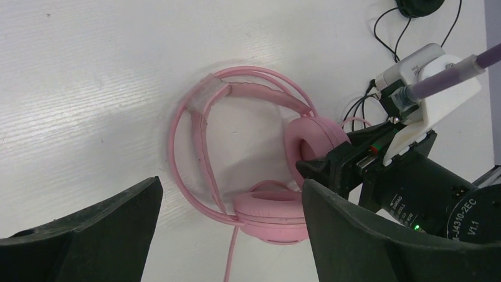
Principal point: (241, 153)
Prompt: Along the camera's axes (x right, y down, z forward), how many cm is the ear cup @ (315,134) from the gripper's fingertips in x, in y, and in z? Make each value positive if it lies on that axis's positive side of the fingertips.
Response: (8.8, -3.7, 15.1)

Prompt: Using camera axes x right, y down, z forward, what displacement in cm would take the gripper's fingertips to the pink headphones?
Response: (3.3, 5.0, 12.4)

